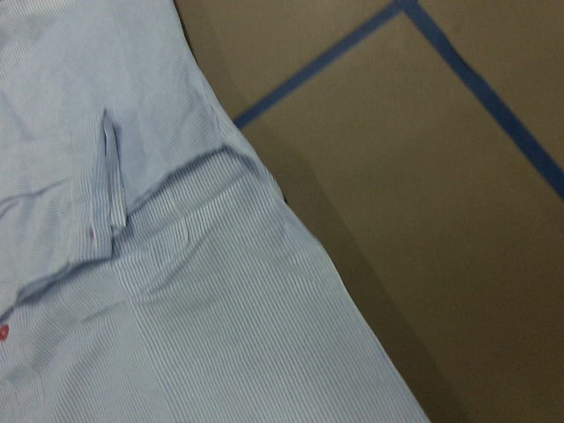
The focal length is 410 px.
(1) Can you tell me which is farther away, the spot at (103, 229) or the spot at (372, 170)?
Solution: The spot at (103, 229).
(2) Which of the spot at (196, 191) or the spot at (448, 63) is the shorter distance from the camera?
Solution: The spot at (448, 63).
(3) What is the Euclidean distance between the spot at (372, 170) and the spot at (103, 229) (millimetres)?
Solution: 196 mm.
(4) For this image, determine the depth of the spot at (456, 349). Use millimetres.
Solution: 223 mm.
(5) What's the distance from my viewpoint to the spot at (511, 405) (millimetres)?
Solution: 210 mm.
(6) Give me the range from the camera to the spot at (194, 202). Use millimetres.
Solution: 288 mm.
